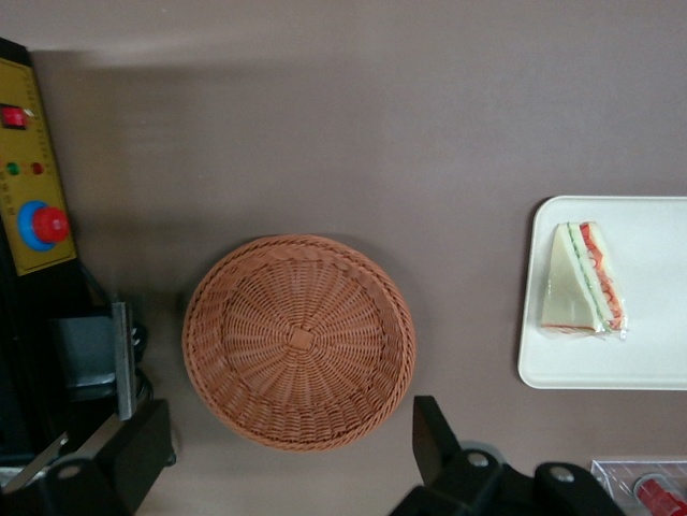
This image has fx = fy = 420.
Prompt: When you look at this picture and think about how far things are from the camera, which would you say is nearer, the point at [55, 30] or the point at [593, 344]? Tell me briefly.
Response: The point at [55, 30], by the look of it.

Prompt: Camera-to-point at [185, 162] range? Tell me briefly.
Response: 527 millimeters or so.

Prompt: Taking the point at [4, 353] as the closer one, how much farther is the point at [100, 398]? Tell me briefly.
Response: It's 88 millimeters farther away.

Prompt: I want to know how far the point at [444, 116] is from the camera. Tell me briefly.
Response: Depth: 508 millimeters.

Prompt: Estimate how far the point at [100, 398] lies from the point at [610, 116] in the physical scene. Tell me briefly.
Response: Around 729 millimeters.

